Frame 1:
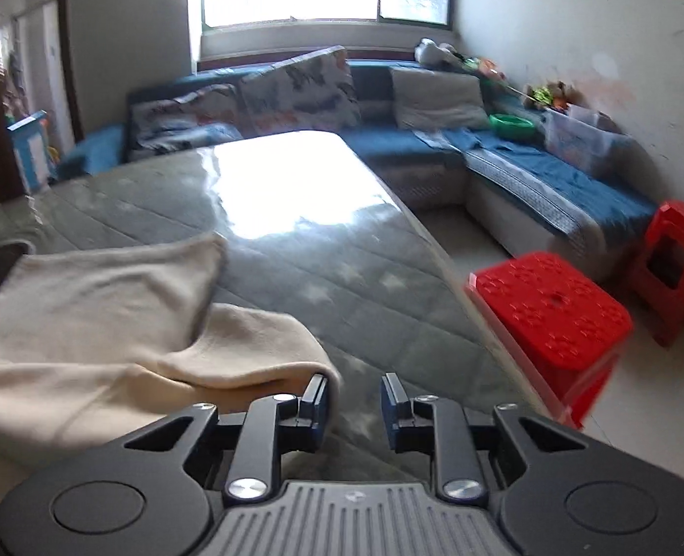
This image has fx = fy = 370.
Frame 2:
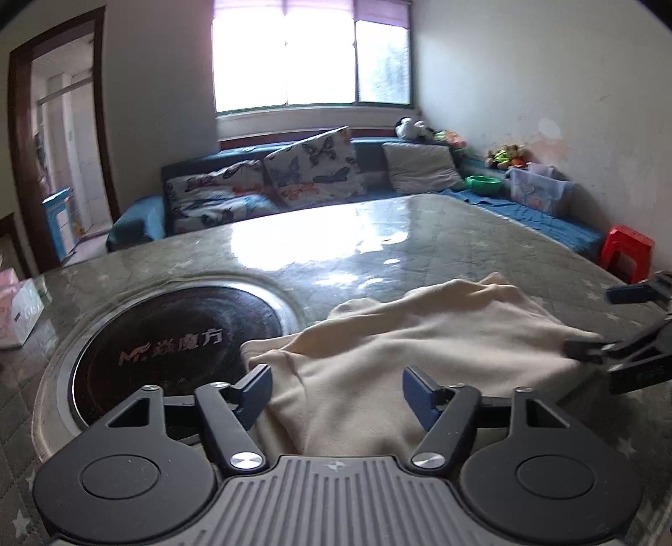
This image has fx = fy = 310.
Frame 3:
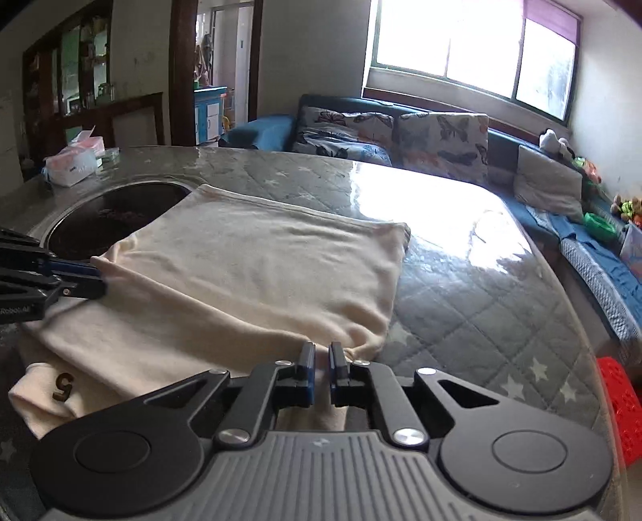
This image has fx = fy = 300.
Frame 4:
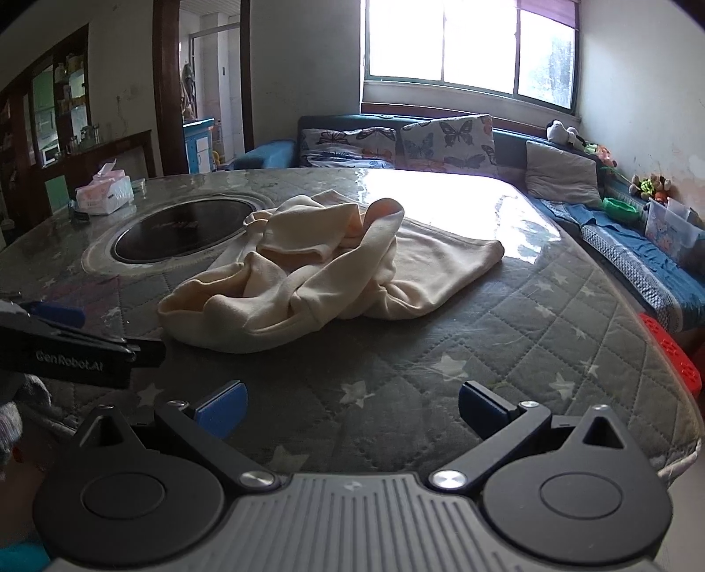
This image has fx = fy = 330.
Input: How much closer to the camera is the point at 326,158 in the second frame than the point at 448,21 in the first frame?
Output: 62 centimeters.
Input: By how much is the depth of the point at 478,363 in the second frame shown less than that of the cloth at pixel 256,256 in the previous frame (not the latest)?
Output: 8 centimeters.
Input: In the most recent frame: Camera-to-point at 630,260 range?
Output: ~108 centimeters.
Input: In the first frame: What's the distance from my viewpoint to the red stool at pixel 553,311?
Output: ~55 centimeters.
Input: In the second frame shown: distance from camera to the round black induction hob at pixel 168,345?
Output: ~27 centimeters.
